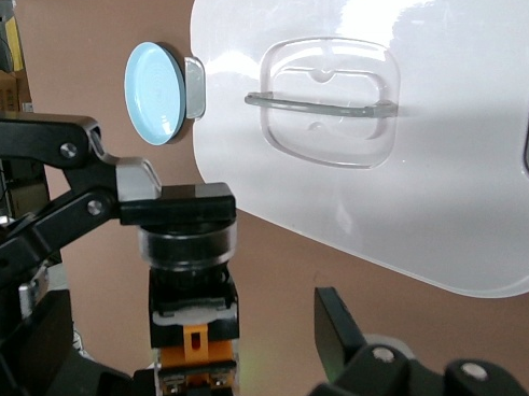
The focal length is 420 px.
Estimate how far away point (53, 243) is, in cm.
16.1
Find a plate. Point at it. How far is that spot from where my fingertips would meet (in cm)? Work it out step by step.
Where the fingertips would meet: pixel (192, 296), depth ≈ 16.4 cm
Plate: pixel (154, 83), depth ≈ 73.8 cm
Forward = object depth - fingertip depth = 73.8 - 16.4 = 57.4 cm
Right of the fingertips ≈ -10.5 cm
Down from the fingertips ≈ -16.9 cm
Straight-line distance = sqrt(forward^2 + right^2 + down^2) = sqrt(57.4^2 + (-10.5)^2 + (-16.9)^2) = 60.8 cm
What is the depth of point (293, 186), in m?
0.36
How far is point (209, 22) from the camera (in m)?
0.40
